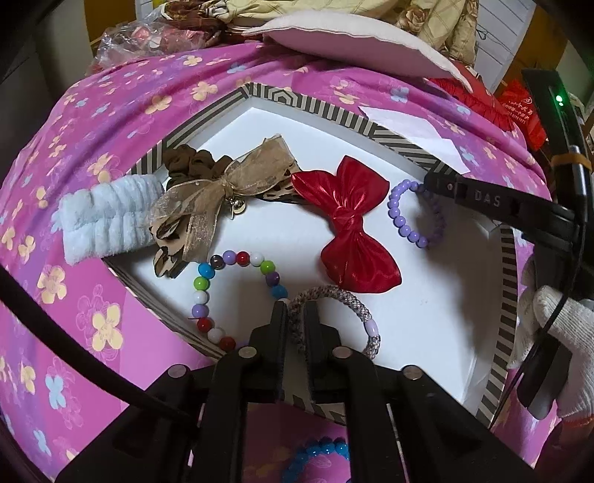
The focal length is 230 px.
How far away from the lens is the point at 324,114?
8.08 inches

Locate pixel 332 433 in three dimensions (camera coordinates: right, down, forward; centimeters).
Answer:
(2.3, 12.0, 11.2)

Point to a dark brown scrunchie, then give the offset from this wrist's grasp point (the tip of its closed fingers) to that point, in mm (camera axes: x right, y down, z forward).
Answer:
(189, 161), offset (-86, -105, 28)

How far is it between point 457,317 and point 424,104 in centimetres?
36.5

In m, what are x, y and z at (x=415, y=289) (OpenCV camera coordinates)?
(0.092, 0.031, 0.159)

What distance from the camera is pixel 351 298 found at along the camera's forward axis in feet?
0.483

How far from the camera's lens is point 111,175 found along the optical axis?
0.168 metres

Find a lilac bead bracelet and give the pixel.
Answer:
[399,217]

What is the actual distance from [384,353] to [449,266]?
0.101 m

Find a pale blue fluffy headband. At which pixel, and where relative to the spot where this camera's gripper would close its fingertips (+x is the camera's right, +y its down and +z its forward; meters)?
(108, 219), offset (-0.110, -0.052, -0.032)

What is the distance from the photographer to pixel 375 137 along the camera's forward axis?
199 mm

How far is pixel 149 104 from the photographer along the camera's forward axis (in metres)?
0.219

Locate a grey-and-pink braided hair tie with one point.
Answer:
[345, 301]

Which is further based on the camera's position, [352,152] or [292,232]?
[352,152]

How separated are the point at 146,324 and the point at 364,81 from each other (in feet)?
1.400

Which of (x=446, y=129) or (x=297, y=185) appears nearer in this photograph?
(x=297, y=185)

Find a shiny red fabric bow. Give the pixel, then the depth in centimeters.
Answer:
(349,226), 15.1 centimeters

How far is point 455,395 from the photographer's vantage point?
12.5cm

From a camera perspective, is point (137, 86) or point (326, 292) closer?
point (326, 292)

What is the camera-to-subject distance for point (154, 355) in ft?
0.394

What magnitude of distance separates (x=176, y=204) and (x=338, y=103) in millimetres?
257

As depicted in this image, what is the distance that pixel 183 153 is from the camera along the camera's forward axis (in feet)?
0.523
